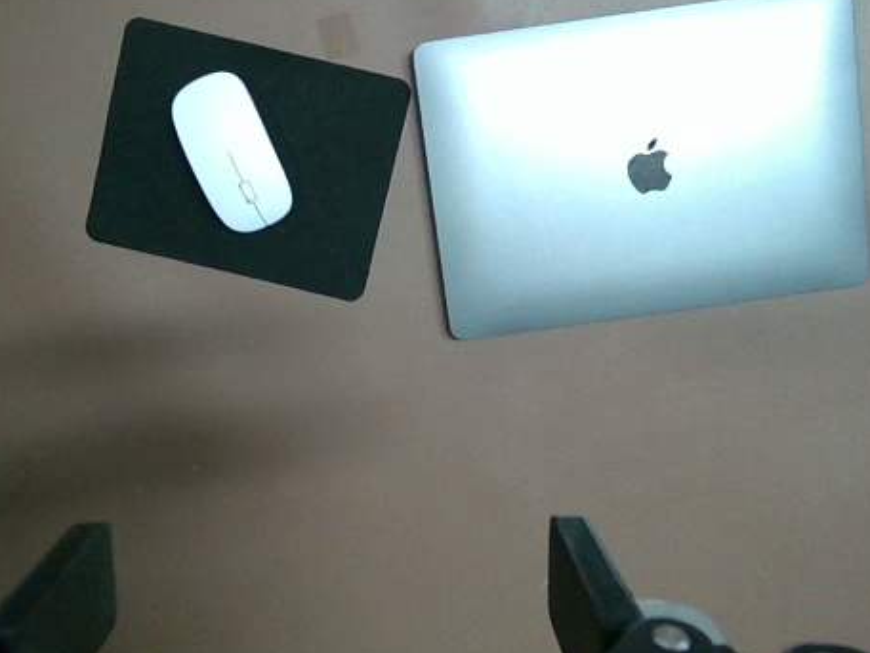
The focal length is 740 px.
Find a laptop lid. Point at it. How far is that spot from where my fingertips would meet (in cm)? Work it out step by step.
Where the fingertips would meet: at (335, 536), depth ≈ 16.4 cm
Laptop lid: at (657, 161), depth ≈ 51.5 cm
Forward = object depth − fingertip depth = 51.5 − 16.4 = 35.1 cm
Right of the fingertips ≈ 20.3 cm
Down from the fingertips ≈ -12.9 cm
Distance = √(forward² + right² + down²) = √(35.1² + 20.3² + (-12.9)²) = 42.6 cm
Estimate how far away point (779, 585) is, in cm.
56.0
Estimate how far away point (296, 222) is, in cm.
53.1
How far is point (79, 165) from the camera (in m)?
0.530
